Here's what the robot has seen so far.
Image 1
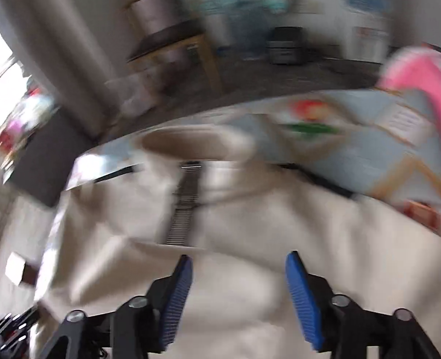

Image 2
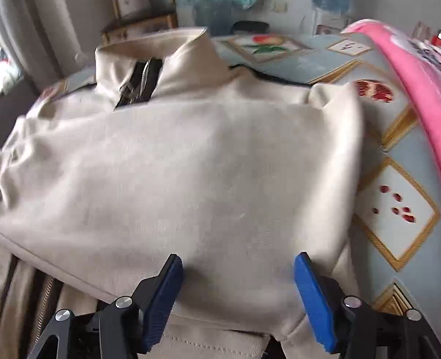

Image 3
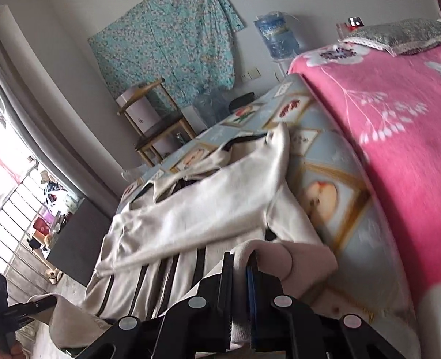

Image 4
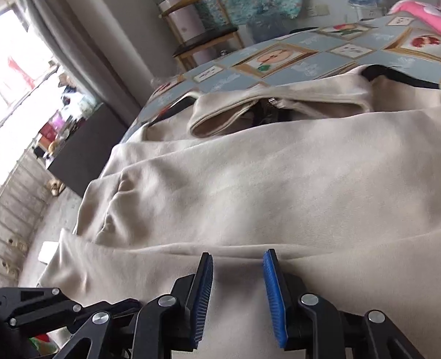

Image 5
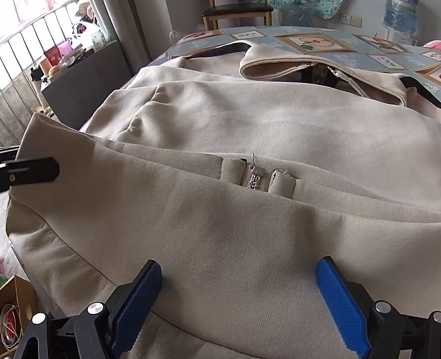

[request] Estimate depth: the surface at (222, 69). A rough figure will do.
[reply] Approximately 0.28 m.
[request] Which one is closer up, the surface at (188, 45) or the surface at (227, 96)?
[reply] The surface at (227, 96).
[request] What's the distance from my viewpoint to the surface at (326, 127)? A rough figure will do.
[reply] Approximately 0.17 m.
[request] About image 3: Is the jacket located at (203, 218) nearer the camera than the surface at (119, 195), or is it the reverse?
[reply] The jacket located at (203, 218).
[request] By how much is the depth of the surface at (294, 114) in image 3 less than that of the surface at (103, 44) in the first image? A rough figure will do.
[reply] 0.69 m.
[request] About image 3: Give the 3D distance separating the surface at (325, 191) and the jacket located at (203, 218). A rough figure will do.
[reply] Approximately 0.19 m.
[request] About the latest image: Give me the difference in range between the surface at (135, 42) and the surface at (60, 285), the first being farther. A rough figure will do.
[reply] Approximately 1.20 m.
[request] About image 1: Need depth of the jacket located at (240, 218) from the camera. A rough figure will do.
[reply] Approximately 0.25 m.
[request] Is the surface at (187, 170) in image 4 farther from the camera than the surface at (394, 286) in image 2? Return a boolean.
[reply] True
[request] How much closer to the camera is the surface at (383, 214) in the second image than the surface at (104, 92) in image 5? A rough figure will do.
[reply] 1.12 m.
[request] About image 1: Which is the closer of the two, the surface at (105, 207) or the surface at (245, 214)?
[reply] The surface at (245, 214).
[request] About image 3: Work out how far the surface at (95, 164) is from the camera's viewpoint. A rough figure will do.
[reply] Approximately 1.76 m.
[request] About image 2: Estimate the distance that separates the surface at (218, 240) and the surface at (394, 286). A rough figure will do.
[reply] Approximately 0.12 m.
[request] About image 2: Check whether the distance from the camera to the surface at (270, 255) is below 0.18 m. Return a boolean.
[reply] True
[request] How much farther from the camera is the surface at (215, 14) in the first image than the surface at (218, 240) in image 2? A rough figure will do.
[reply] 1.14 m.
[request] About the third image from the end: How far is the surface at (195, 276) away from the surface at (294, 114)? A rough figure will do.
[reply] Approximately 0.37 m.
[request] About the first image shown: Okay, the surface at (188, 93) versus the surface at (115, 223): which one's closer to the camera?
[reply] The surface at (115, 223).
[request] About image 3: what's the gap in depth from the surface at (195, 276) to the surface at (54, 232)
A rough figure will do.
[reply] Approximately 0.97 m.
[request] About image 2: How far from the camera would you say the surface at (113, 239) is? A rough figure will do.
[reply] Approximately 0.13 m.
